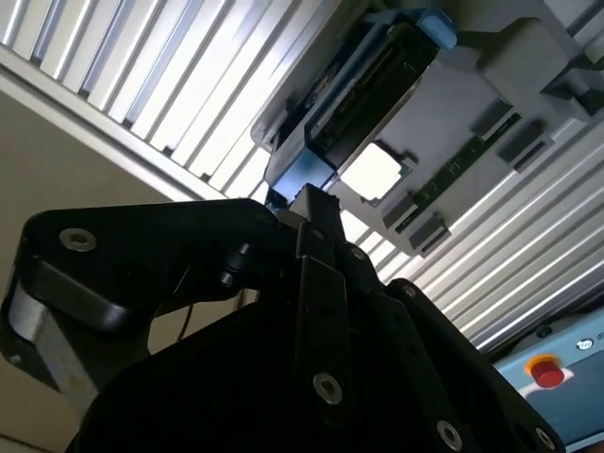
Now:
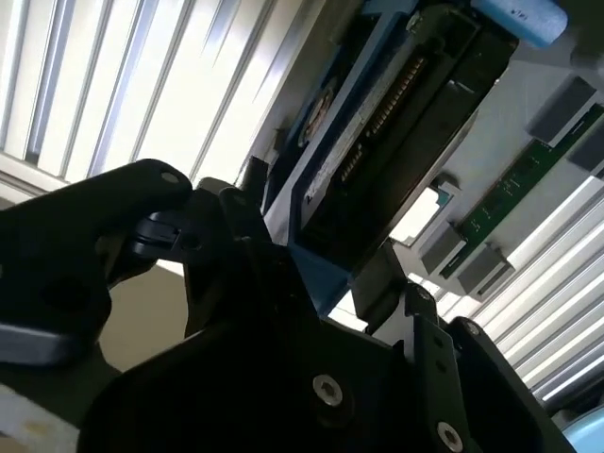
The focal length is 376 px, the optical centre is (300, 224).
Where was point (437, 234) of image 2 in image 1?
[397, 200]
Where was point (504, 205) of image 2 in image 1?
[447, 181]
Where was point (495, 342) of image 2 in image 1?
[434, 301]
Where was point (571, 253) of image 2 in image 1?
[496, 231]
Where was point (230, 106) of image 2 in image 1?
[253, 78]
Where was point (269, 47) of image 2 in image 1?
[289, 37]
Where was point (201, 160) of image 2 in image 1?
[222, 118]
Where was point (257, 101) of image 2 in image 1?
[273, 77]
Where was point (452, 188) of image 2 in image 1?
[412, 163]
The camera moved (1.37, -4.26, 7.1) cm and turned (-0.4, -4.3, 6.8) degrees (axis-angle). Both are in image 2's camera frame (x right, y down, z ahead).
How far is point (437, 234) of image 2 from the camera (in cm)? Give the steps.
In image 1: (397, 200)
Lens distortion: small
Without the rotation = (397, 200) rotated by (0.4, 4.3, -6.8) degrees = (424, 184)
Disparity in y = 184 - 234 = -50 px
Pixels from centre = 184 - 224 = -40 px
Depth = (focal length * move down - pixels from centre * move ahead) / disparity = (376 * (-4.26) - (-40) * 7.1) / (-50) = (-1601.76 - (-284)) / (-50) = -1317.76 / (-50) = 26.4 cm
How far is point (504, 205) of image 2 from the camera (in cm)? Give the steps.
In image 1: (447, 181)
Lens distortion: small
Without the rotation = (447, 181) rotated by (0.4, 4.3, -6.8) degrees = (474, 158)
Disparity in y = 158 - 205 = -47 px
Pixels from centre = 158 - 224 = -66 px
Depth = (focal length * move down - pixels from centre * move ahead) / disparity = (376 * (-4.26) - (-66) * 7.1) / (-47) = (-1601.76 - (-468.6)) / (-47) = -1133.16 / (-47) = 24.1 cm
